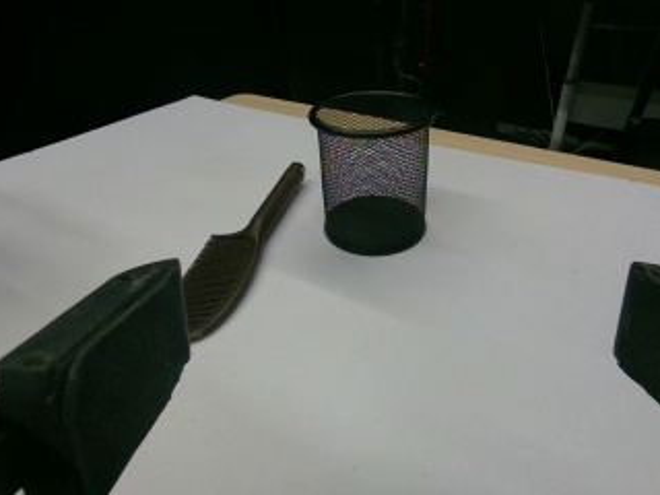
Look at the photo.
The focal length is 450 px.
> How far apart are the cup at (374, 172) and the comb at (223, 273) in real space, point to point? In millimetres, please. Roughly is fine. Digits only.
127
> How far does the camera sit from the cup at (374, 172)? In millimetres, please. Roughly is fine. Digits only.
298
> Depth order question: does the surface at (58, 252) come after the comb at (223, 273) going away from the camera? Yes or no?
Yes
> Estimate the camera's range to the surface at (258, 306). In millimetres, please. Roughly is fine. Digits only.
304
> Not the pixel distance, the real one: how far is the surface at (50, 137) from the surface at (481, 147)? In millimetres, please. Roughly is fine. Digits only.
1191
